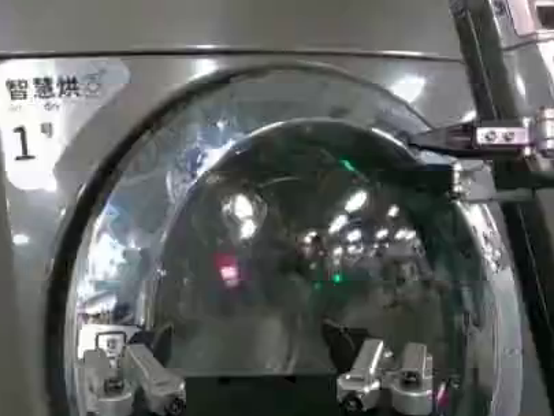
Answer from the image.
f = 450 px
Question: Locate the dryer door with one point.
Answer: x=298, y=248

